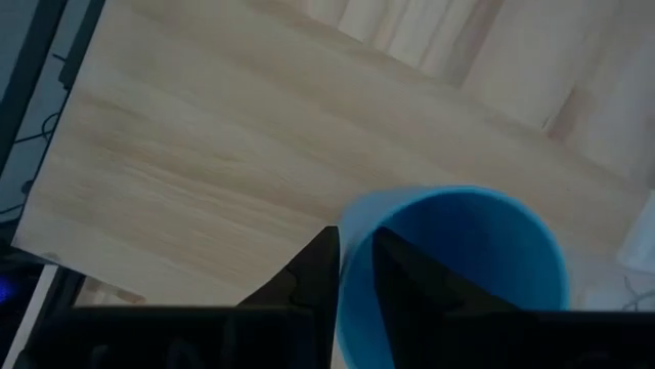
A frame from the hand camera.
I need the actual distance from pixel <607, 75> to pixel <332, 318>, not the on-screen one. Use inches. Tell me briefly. The direct distance between pixel <607, 75> and pixel <332, 318> works out to 17.2 inches.
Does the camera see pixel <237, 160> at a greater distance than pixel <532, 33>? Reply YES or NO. NO
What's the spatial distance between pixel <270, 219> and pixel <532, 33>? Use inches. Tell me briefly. A straight line from pixel <270, 219> to pixel <532, 33> would be 13.5 inches long.
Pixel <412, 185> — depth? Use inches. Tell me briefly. In this image, the depth of pixel <412, 185> is roughly 8.0 inches.
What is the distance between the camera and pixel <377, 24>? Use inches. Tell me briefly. The estimated depth of pixel <377, 24> from the camera is 13.2 inches.
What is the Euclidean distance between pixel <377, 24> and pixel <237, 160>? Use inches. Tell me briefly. The actual distance between pixel <377, 24> and pixel <237, 160> is close to 9.0 inches.
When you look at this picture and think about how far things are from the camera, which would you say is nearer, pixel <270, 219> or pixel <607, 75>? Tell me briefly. Of pixel <607, 75> and pixel <270, 219>, the one nearer the lens is pixel <270, 219>.
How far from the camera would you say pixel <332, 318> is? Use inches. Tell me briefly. The camera sees pixel <332, 318> at a depth of 3.0 inches.
